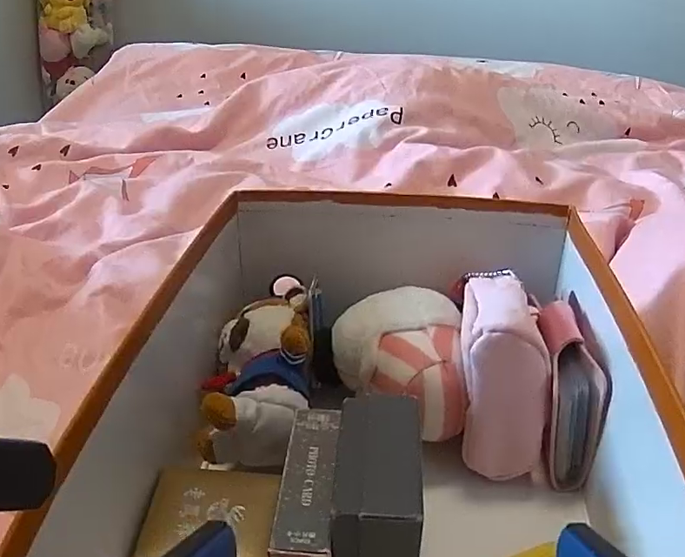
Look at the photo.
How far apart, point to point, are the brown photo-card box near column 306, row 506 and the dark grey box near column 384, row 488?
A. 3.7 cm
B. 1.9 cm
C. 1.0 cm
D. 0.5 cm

A.

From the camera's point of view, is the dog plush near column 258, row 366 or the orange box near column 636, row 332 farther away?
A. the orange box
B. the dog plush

B.

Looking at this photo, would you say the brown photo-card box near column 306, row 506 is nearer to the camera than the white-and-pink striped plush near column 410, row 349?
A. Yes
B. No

A.

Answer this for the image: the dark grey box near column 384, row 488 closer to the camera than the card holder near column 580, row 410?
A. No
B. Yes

B.

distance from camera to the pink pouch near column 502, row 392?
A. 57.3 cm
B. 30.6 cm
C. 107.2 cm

B.

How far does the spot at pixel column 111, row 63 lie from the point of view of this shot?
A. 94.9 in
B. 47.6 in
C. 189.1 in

B.

